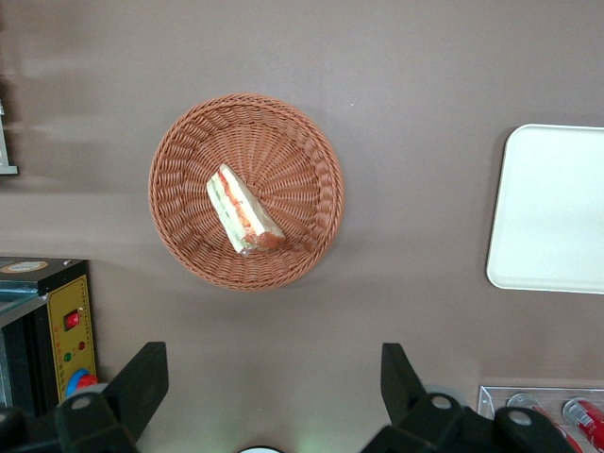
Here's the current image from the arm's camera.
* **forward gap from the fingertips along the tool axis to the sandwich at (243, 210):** 13.8 in
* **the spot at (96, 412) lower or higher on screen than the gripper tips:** Lower
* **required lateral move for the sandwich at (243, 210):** Left
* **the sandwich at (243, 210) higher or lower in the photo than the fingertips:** Higher
